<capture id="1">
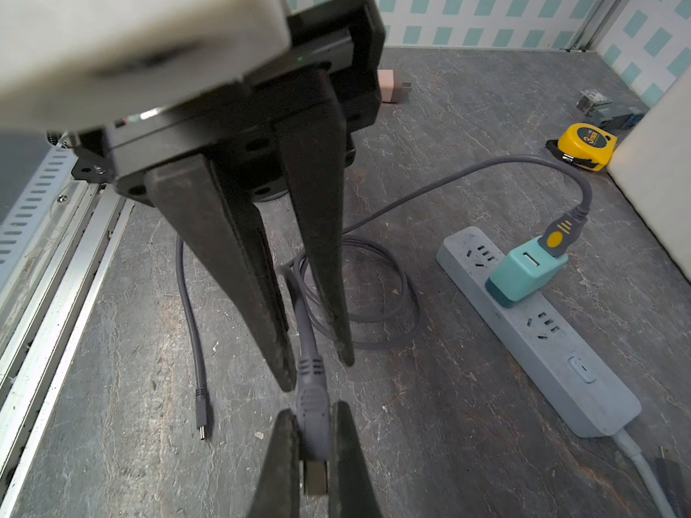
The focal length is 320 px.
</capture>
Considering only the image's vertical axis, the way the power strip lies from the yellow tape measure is down.
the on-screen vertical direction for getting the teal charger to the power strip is down
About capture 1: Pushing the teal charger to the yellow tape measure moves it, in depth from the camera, farther
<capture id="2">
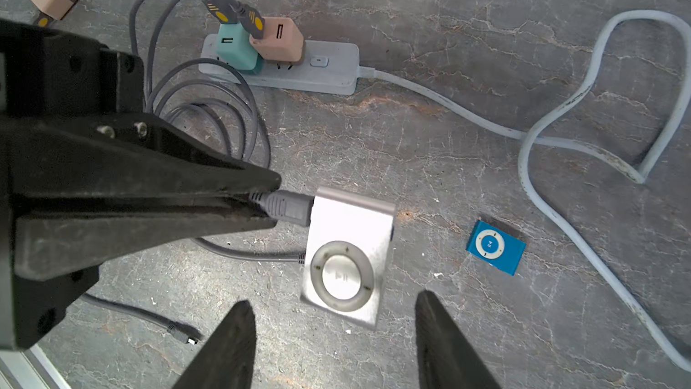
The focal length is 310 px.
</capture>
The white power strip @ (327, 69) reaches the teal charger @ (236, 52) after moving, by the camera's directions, 3in to the left, 0in up and 1in back.
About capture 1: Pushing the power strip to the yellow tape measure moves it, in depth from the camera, farther
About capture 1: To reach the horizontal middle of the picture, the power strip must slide left.
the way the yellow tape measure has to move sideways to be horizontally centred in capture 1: left.
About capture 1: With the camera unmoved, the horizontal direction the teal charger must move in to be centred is left.
